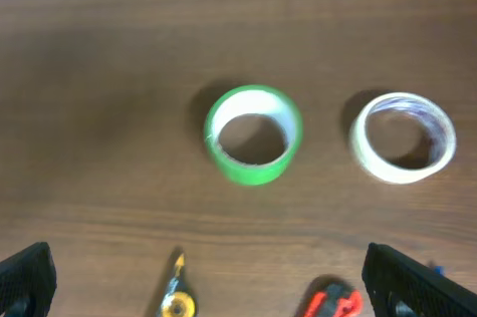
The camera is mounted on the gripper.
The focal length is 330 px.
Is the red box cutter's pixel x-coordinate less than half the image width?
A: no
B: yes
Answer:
A
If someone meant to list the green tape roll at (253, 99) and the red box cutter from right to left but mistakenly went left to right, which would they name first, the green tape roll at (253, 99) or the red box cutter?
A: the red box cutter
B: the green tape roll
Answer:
B
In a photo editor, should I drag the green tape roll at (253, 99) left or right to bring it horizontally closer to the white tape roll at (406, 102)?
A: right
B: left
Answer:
A
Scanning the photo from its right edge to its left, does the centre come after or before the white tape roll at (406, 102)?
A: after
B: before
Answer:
A
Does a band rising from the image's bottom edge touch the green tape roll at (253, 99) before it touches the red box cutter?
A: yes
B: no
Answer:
B
